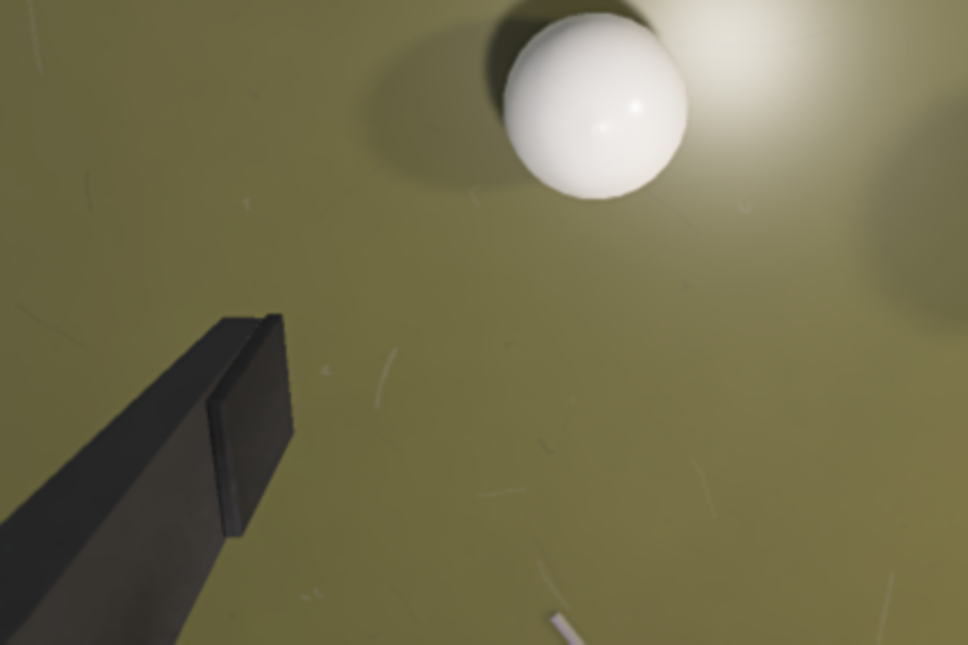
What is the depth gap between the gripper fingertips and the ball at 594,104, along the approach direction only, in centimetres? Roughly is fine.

16

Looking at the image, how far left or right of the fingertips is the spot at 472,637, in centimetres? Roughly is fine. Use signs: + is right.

-5

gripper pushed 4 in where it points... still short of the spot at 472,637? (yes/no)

yes

